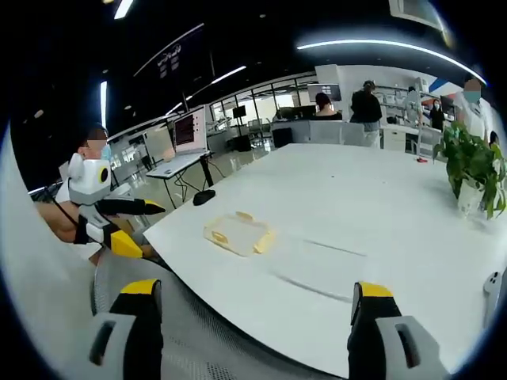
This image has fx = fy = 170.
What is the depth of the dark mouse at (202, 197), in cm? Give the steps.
Real size ≈ 9.3 cm
Endpoints: (193, 200), (215, 193)
Apparent size = √((215 - 193)² + (200 - 193)²) = 23 px
Depth = focal length · real size / apparent size = 170 · 9.3 / 23 = 68.7 cm
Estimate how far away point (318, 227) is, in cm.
38.1
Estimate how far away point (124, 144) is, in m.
4.35
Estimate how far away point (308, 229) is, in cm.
38.3
